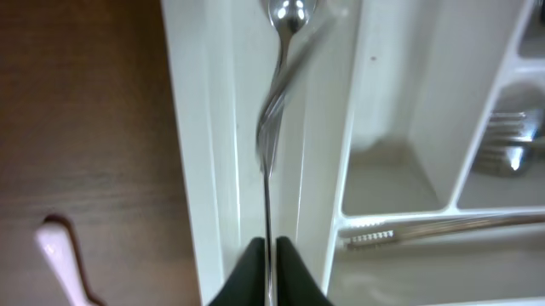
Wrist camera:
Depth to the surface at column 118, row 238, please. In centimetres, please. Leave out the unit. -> 23.3
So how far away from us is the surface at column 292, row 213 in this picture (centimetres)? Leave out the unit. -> 23.4
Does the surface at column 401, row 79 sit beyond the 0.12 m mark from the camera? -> yes
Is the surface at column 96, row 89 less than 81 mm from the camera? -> no
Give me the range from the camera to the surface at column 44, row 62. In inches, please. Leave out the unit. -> 6.7
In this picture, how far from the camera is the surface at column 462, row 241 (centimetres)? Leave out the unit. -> 26.4
